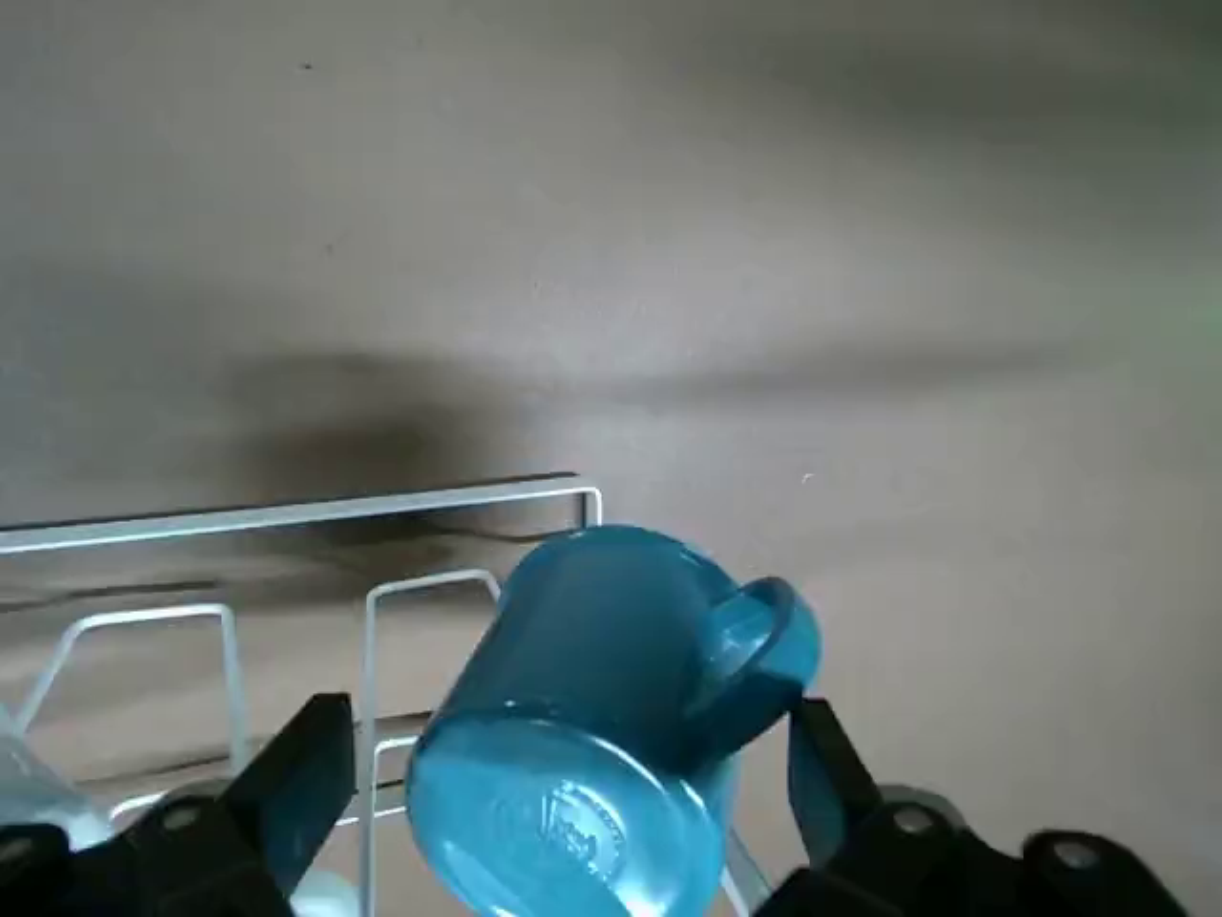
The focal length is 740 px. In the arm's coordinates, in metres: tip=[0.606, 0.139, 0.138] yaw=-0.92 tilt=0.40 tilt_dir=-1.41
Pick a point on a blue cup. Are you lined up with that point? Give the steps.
Blue cup: at (569, 772)
Going straight down, the gripper lands at: (575, 708)
Offset right in the image ~ -0.007 m
Offset up in the image ~ 0.002 m
Image right, in the arm's axes = (cos(yaw), sin(yaw)) = (cos(-0.92), sin(-0.92)) = (0.606, -0.796)
Image up, in the arm's axes = (-sin(yaw), cos(yaw)) = (0.796, 0.606)
Move = offset right * image right + offset up * image up = -0.007 * (0.606, -0.796) + 0.002 * (0.796, 0.606) = (-0.003, 0.007) m
Target = tip + move = (0.606, 0.139) + (-0.003, 0.007) = (0.603, 0.146) m
Length of the move = sqrt((-0.003)**2 + 0.007**2) = 0.008 m
Lined up (within 0.02 m)? 0.008 < 0.02, so yes
